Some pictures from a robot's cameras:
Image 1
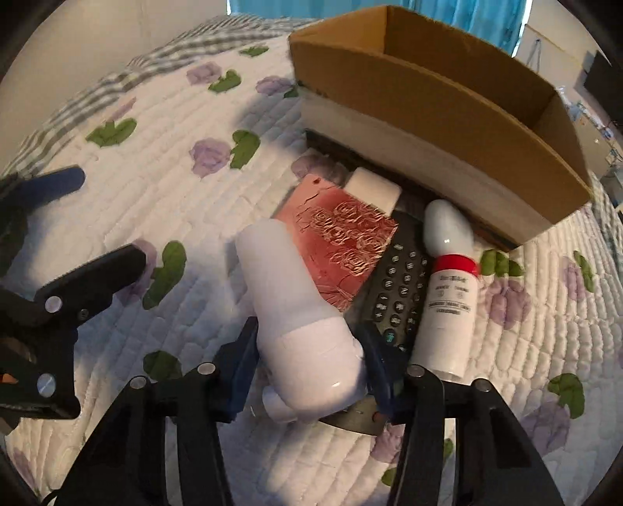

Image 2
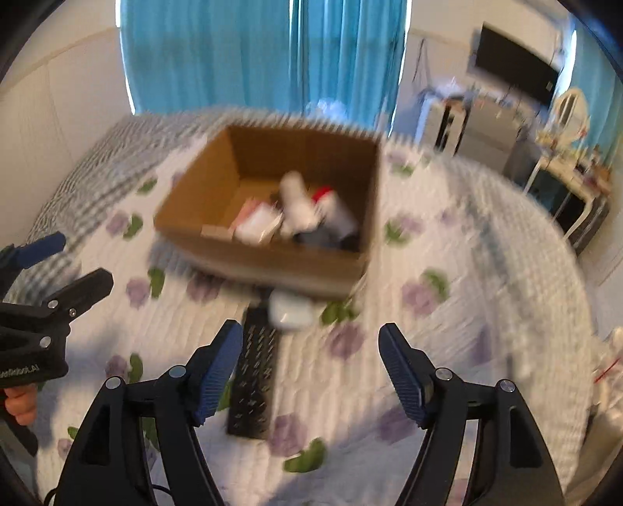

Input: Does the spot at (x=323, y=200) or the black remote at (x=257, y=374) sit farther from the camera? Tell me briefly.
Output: Farther: the spot at (x=323, y=200)
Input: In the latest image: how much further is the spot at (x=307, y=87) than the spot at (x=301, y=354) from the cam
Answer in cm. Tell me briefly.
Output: About 154.9 centimeters.
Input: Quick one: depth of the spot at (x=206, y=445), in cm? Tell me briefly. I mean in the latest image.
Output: 17.3 centimeters, roughly.
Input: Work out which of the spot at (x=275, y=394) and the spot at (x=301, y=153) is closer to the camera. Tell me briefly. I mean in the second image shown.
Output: Should be the spot at (x=275, y=394).
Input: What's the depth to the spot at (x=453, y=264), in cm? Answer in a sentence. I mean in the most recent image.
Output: It's about 27.5 centimeters away.
